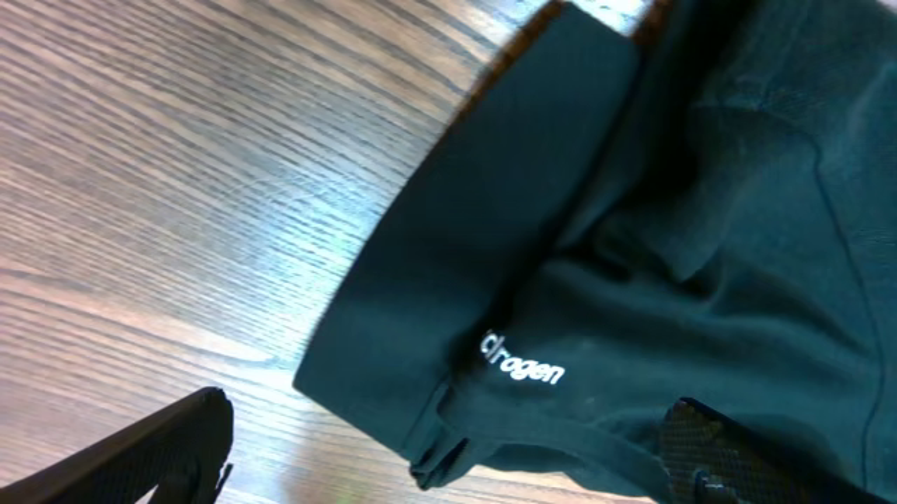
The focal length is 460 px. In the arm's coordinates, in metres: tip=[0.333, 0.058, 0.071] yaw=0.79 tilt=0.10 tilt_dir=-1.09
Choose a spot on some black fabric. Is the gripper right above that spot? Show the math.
Black fabric: at (639, 223)
Spot straight below the gripper: (455, 229)
Error right in the picture ≈ 0.058 m
Error up in the picture ≈ 0.011 m
Picture right, in the arm's axes = (cos(yaw), sin(yaw)) = (cos(0.79), sin(0.79)) = (0.704, 0.710)
Picture up, in the arm's axes = (-sin(yaw), cos(yaw)) = (-0.710, 0.704)
Move = error right × picture right + error up × picture up = 0.058 × (0.704, 0.710) + 0.011 × (-0.710, 0.704) = (0.033, 0.049) m
Target = tip + move = (0.333, 0.058) + (0.033, 0.049) = (0.366, 0.107) m
Length of the move = √(0.033² + 0.049²) = 0.059 m
Lined up (within 0.02 m)? 0.059 ≥ 0.02, so no
